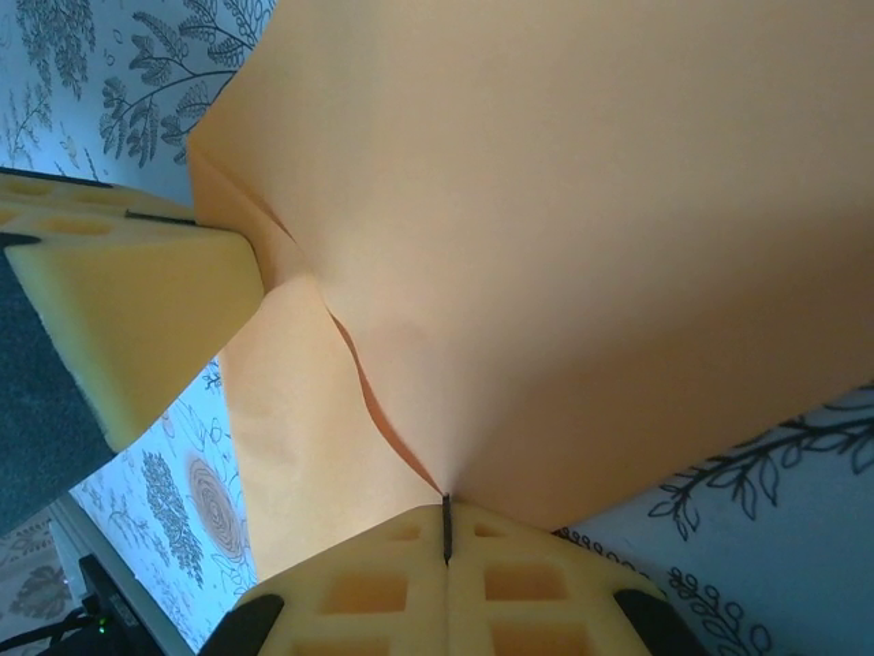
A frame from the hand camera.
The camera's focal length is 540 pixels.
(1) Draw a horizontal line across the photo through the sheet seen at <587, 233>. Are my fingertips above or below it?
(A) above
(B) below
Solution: B
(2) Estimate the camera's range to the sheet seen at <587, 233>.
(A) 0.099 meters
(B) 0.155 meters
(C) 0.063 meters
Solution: C
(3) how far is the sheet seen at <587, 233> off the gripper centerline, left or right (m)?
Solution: right 0.016 meters
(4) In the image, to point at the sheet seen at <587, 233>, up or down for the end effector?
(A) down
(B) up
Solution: B
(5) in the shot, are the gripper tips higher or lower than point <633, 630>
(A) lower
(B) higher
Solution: B
